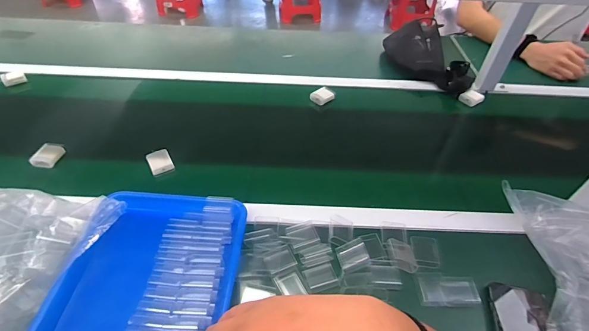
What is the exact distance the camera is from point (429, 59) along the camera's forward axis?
91.1 centimetres

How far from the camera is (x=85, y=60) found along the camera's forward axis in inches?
43.16

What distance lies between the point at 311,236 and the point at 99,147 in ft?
1.61

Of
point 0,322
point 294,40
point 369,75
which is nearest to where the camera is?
point 0,322

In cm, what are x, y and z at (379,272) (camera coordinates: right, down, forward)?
(12.9, 16.1, 50.6)

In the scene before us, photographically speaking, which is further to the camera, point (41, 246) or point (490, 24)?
point (490, 24)

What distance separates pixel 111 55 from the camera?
1.12 meters

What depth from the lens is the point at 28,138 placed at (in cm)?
71.3

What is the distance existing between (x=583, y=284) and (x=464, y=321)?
164 millimetres

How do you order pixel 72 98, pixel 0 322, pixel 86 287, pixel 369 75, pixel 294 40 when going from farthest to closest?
pixel 294 40, pixel 369 75, pixel 72 98, pixel 86 287, pixel 0 322

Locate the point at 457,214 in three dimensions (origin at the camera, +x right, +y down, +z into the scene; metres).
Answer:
(0.292, 0.087, 0.602)

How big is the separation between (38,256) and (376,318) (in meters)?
0.46

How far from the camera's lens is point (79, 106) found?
2.588ft

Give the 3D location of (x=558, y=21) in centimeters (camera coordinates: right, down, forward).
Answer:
(90.0, -49.0, 114.6)

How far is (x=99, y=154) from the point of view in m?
0.69

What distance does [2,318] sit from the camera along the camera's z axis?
16.70 inches

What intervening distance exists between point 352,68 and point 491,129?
0.98m

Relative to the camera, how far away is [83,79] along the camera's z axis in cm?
85.0

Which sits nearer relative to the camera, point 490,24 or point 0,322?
point 0,322

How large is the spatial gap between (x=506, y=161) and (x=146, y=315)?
1801 mm

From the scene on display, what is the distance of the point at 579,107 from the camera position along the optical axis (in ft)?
3.19

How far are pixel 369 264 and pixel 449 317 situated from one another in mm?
131

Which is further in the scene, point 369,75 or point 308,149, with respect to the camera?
point 369,75
